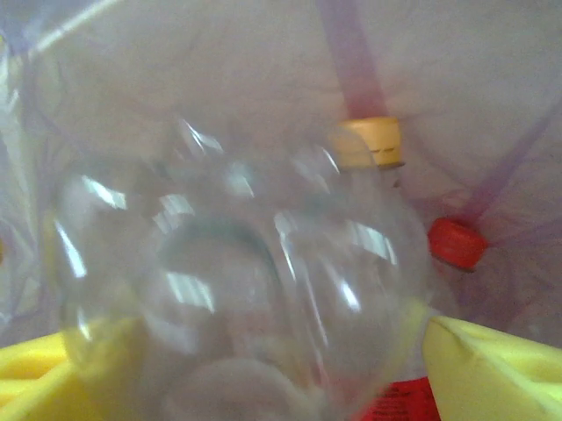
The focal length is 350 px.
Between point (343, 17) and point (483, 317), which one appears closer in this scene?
point (343, 17)

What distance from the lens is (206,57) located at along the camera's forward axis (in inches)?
4.32

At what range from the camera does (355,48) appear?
0.366 ft

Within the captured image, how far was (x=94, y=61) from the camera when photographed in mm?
99

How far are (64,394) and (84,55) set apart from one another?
8.7cm

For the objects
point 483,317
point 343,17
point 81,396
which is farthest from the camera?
point 483,317

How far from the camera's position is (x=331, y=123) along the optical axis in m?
0.142

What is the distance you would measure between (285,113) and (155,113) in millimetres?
49

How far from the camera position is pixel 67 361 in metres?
0.067

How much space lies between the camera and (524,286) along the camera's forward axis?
182 mm

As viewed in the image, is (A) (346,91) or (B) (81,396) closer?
(B) (81,396)

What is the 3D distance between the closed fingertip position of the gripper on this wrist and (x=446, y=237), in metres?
0.132

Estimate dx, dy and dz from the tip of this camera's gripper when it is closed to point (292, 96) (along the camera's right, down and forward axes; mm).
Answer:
(4, -77, 35)

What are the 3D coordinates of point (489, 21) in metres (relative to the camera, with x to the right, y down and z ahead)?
(0.059, -0.053, 0.096)

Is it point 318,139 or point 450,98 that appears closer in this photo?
point 450,98

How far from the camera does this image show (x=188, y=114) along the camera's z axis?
127 millimetres

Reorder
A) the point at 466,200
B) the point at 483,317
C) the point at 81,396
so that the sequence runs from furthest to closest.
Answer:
the point at 483,317 > the point at 466,200 > the point at 81,396

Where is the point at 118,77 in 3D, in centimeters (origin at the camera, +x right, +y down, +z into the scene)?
(-4.9, -4.0, 10.4)

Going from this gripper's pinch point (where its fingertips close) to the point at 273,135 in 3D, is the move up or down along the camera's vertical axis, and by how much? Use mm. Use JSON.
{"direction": "up", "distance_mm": 65}

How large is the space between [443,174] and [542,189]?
0.038 m

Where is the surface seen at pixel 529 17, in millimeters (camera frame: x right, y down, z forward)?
(67, -52, 92)

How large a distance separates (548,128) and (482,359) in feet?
0.281

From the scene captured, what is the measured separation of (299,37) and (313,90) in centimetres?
2.3

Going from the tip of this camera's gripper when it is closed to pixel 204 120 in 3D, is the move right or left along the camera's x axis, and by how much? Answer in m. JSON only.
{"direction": "left", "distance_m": 0.030}

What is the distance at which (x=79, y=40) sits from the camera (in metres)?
0.095

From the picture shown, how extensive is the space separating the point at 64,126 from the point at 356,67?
0.323 ft

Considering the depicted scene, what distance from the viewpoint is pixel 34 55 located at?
0.094 metres
